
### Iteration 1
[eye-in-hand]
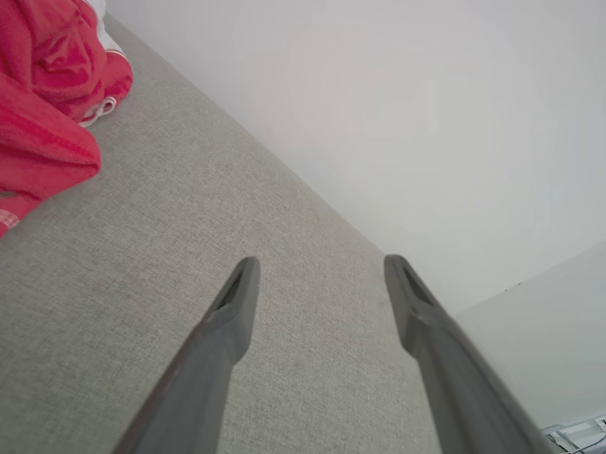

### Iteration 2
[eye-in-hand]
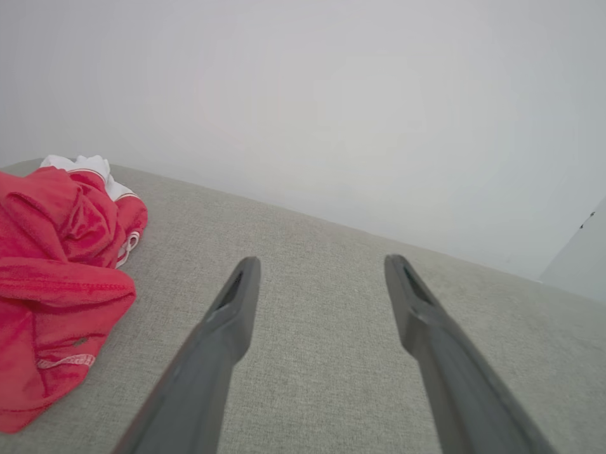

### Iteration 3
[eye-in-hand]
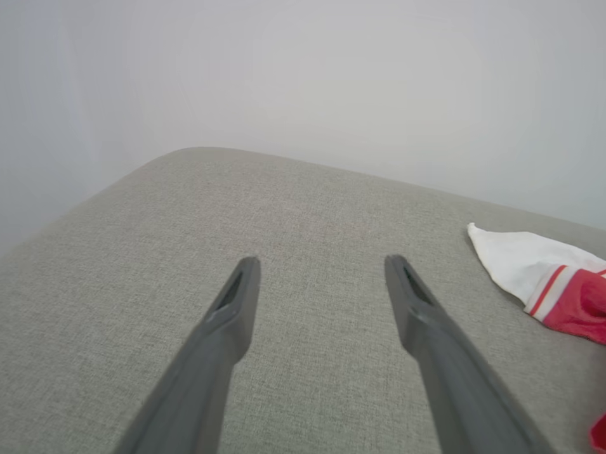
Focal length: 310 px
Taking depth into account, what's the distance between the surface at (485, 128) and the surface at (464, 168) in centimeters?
7.9
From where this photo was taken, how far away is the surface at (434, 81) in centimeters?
49.3
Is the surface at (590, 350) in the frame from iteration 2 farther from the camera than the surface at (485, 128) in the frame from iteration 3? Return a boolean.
False
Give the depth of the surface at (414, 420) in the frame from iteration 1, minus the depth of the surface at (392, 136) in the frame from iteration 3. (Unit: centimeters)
-29.1
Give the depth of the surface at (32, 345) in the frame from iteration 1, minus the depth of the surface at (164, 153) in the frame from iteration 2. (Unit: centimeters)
-41.0
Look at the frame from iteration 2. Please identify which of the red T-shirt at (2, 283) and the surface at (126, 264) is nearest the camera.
red T-shirt at (2, 283)
